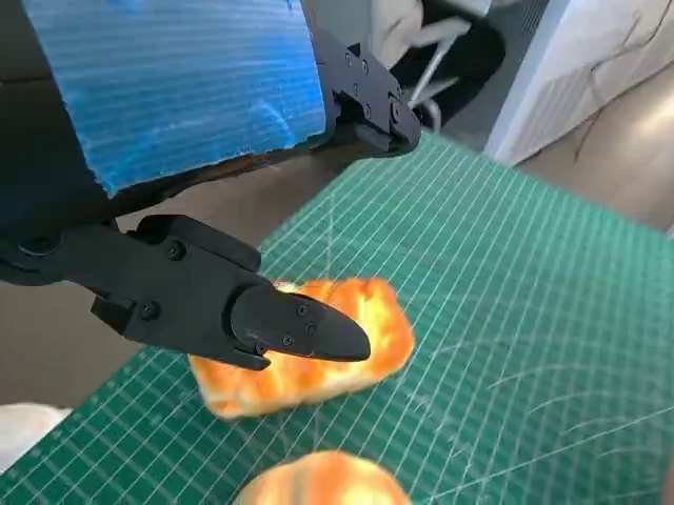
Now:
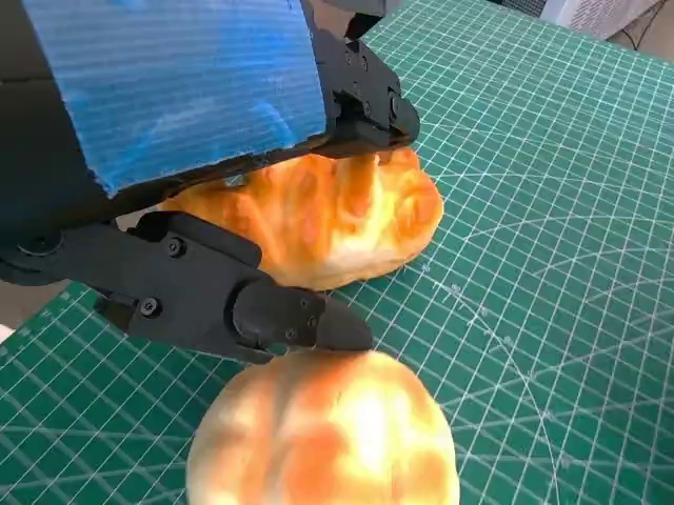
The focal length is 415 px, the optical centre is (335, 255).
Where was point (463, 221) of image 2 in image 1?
[431, 340]
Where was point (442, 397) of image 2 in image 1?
[415, 496]
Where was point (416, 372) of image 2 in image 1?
[393, 475]
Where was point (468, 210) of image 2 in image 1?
[434, 331]
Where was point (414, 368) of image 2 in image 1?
[391, 472]
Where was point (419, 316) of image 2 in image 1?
[395, 424]
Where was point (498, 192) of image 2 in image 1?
[459, 314]
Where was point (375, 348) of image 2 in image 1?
[359, 453]
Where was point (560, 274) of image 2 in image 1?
[509, 387]
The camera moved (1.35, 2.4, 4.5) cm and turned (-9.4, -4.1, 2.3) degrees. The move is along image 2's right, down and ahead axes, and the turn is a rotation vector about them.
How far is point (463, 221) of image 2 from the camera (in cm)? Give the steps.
In image 1: (431, 340)
Lens distortion: small
Corrected for the turn = (431, 340) rotated by (9.4, 4.1, -2.3) degrees = (463, 267)
Parallax in y = 267 - 221 = 46 px
Pixels from centre = 267 - 255 = 12 px
Depth = (focal length * move down - pixels from centre * move ahead) / parallax = (415 * 2.4 - 12 * 4.5) / 46 = (996 - 54) / 46 = 942 / 46 = 20.5 cm
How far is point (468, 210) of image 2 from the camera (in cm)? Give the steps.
In image 1: (434, 331)
Lens distortion: small
Corrected for the turn = (434, 331) rotated by (9.4, 4.1, -2.3) degrees = (466, 258)
Parallax in y = 258 - 210 = 48 px
Pixels from centre = 258 - 255 = 3 px
Depth = (focal length * move down - pixels from centre * move ahead) / parallax = (415 * 2.4 - 3 * 4.5) / 48 = (996 - 13.5) / 48 = 982.5 / 48 = 20.5 cm
